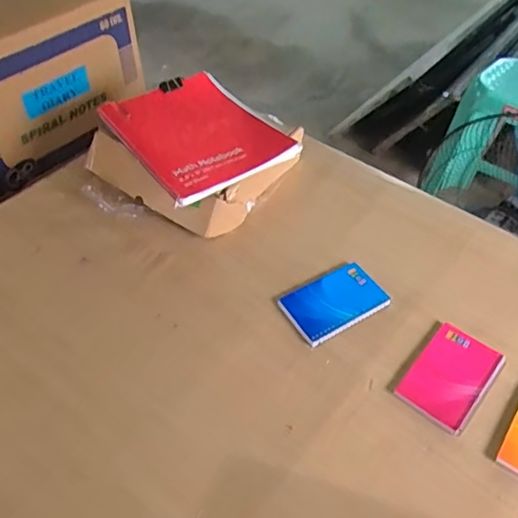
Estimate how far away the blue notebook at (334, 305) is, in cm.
71.7
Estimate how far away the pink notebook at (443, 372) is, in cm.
64.5
